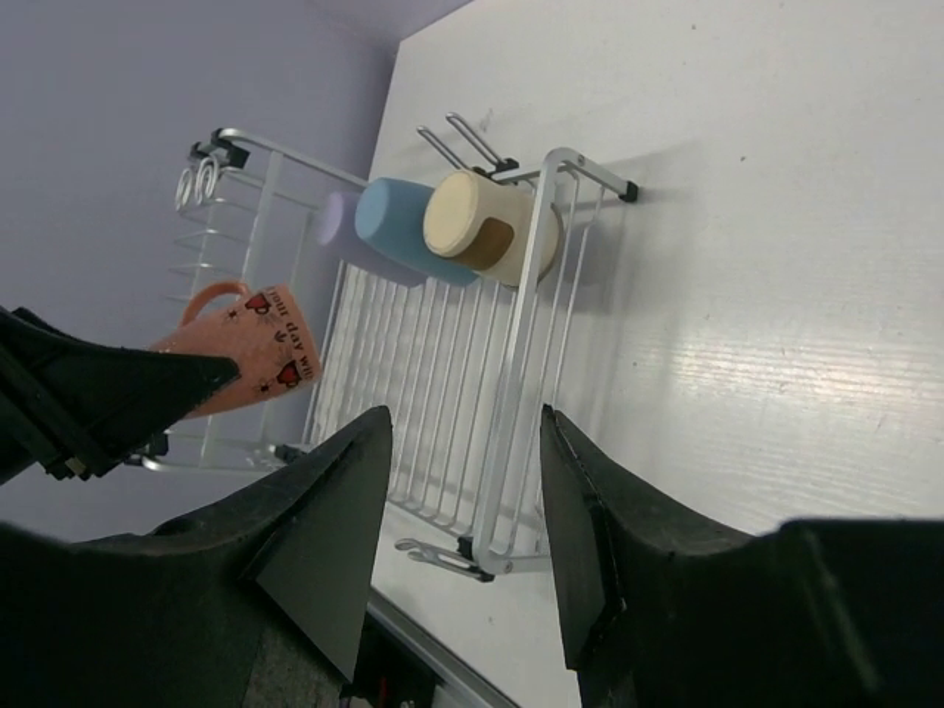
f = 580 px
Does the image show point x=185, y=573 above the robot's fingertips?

No

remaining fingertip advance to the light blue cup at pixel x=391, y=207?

29.5 cm

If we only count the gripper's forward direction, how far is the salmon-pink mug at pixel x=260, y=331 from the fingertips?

14.6 cm

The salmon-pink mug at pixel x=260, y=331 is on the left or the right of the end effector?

Left

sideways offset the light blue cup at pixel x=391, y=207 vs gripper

Left 6.9 cm

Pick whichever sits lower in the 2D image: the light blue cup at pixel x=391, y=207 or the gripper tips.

The gripper tips

